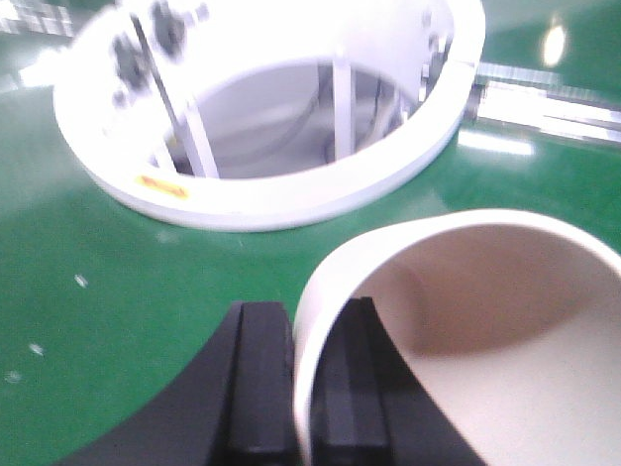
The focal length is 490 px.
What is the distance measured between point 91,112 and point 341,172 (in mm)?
355

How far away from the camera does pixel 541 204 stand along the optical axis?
0.53m

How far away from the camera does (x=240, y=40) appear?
0.94 m

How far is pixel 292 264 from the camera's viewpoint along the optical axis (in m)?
0.51

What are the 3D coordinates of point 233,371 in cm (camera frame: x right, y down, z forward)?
(-1.4, 2.5, 8.8)

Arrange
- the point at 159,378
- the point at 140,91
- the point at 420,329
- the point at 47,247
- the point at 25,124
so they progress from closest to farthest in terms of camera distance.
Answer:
1. the point at 420,329
2. the point at 159,378
3. the point at 47,247
4. the point at 25,124
5. the point at 140,91

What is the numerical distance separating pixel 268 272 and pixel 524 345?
1.248ft

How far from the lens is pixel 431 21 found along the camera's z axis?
0.75 m

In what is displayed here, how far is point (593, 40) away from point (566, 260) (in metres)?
0.74

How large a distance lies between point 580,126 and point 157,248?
520mm

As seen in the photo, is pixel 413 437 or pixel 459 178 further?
pixel 459 178

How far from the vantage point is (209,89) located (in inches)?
38.60

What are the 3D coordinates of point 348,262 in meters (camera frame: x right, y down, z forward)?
(0.008, 0.006, 0.108)

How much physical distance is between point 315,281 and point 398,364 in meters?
0.04

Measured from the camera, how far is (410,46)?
0.82 metres

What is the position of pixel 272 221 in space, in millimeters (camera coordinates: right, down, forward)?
(-40, -12, 520)

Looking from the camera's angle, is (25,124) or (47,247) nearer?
(47,247)

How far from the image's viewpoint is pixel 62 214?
1.876ft

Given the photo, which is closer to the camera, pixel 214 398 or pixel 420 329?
pixel 214 398

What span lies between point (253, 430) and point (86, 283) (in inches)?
19.28

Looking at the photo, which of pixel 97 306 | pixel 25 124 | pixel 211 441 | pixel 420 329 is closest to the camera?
pixel 211 441

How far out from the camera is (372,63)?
941 mm

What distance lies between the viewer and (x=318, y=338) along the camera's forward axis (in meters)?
0.09
